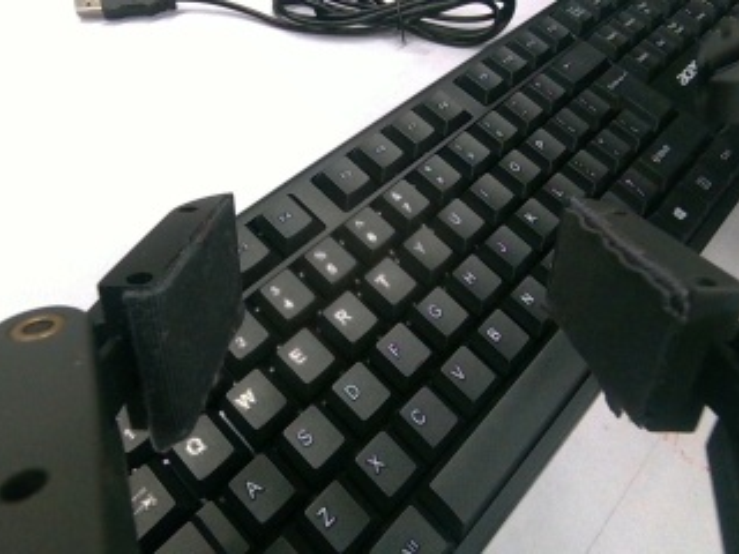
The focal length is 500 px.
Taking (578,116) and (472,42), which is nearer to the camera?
(578,116)

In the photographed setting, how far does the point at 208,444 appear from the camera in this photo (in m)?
0.135

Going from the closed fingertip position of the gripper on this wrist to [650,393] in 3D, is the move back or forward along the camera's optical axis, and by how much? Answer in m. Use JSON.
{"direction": "back", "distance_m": 0.026}

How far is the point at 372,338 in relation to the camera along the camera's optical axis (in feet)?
0.522

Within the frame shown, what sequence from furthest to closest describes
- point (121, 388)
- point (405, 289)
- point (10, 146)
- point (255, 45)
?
point (255, 45) → point (10, 146) → point (405, 289) → point (121, 388)

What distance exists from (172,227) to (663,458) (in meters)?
0.173

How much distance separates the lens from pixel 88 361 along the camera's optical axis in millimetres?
67

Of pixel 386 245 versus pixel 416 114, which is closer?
pixel 386 245

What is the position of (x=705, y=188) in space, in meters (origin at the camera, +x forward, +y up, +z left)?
(0.208, 0.037, -0.139)

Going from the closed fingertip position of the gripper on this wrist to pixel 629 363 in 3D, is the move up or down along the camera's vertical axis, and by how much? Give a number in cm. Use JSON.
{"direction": "down", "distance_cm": 2.0}

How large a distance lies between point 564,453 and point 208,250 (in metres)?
0.136

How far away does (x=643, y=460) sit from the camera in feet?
0.557

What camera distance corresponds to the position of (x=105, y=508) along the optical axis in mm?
49

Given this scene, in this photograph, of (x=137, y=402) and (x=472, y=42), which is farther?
(x=472, y=42)

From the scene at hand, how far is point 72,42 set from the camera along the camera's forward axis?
228mm

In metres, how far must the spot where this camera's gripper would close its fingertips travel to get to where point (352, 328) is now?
0.053

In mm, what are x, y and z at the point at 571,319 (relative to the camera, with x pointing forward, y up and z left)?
(105, -9, -42)

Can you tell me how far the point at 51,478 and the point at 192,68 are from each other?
0.220 meters

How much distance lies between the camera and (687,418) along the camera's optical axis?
3.26 inches

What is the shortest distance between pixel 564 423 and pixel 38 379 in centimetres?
14.6

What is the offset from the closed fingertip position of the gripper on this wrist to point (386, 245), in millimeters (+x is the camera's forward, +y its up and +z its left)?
(66, 6, -3)

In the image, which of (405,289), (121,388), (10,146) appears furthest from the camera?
(10,146)

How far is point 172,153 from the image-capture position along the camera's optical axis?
8.07 inches

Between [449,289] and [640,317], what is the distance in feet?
0.295

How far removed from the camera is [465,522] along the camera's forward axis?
5.40 inches

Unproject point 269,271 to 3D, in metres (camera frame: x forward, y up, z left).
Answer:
(0.166, 0.002, 0.033)

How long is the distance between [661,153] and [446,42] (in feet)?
0.394
